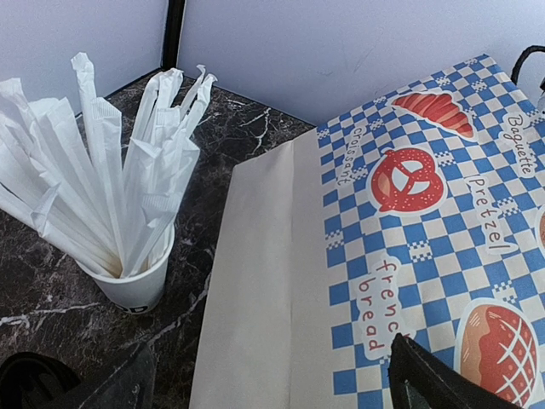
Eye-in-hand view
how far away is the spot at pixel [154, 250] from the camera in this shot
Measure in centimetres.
19.6 centimetres
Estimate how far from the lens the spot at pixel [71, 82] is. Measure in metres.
0.429 metres
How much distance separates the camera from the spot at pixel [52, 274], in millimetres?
270 millimetres
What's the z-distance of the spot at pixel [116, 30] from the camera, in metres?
0.467 metres
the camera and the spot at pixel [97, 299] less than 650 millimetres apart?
yes
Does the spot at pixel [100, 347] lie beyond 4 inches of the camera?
yes
